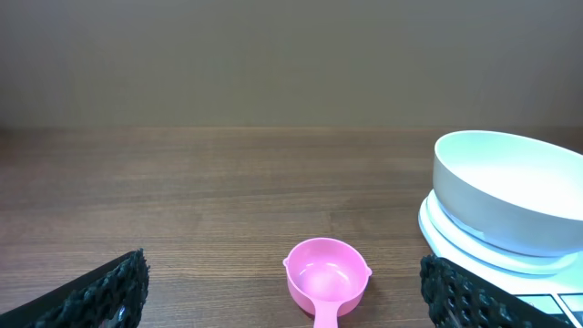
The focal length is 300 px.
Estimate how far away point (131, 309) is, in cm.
8.7
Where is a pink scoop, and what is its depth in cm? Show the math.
Pixel: (329, 271)
Edge pixels: (301, 242), (351, 309)
Size in pixels = sqrt((351 - 301)**2 + (309 - 242)**2) = 84 px
Actual size ~ 7.4 cm
Depth = focal length * actual size / size in pixels = 300 * 7.4 / 84 = 26.4 cm
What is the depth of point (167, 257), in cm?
30.5
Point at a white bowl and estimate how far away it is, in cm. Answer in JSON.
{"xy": [508, 177], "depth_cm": 36.2}
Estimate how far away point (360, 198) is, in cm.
40.6
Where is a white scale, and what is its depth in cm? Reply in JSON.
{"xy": [543, 279], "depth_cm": 26.9}
